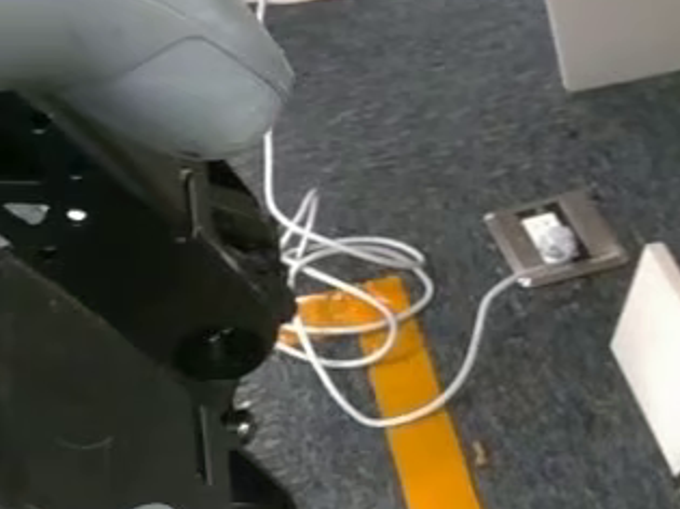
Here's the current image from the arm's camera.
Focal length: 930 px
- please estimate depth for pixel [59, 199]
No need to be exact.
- Close to 38 cm.
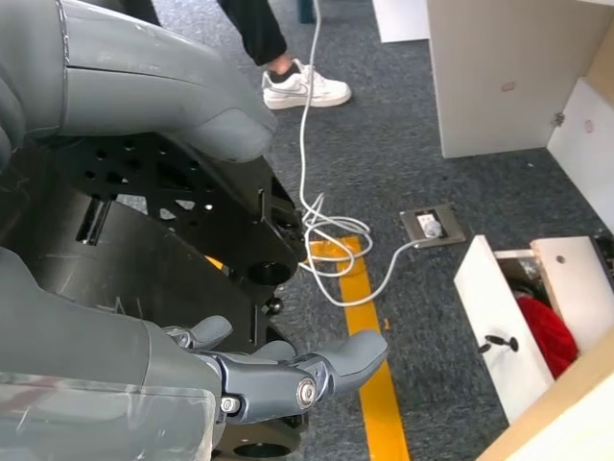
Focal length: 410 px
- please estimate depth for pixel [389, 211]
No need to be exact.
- Close to 113 cm.
